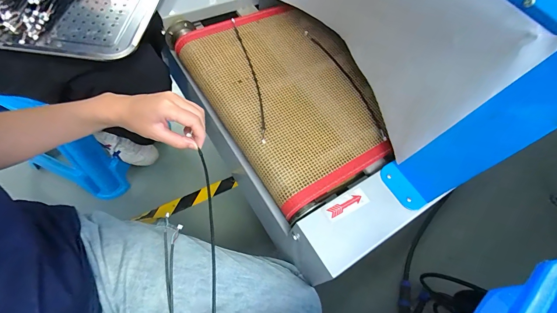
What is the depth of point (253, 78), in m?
0.52
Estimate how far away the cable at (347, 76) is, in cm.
55.3
